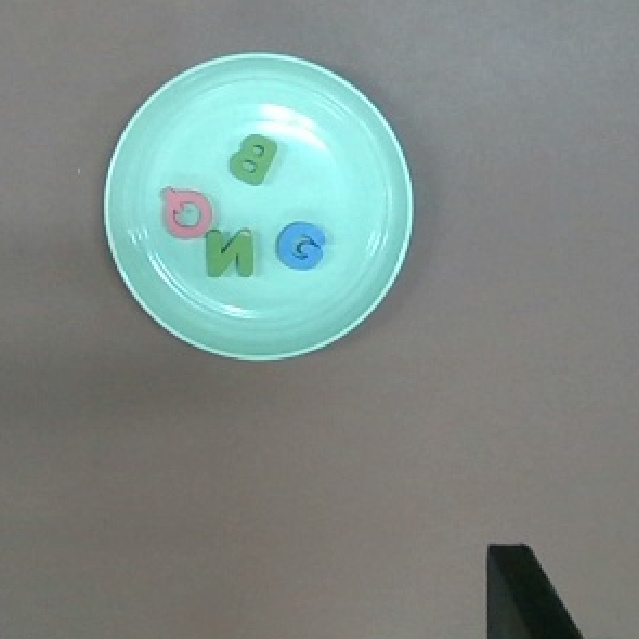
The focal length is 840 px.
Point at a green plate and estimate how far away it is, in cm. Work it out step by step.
Location: (258, 178)
Edge pixels: (105, 206), (410, 206)
Size in the image = 410 - 105 = 305 px
True size ~ 19.7 cm
Depth = focal length * true size / size in the image = 840 * 19.7 / 305 = 54.3 cm
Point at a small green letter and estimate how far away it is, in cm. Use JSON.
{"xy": [226, 252], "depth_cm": 56.1}
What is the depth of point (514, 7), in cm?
54.1
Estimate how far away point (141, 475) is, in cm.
59.6
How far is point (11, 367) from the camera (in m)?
0.585
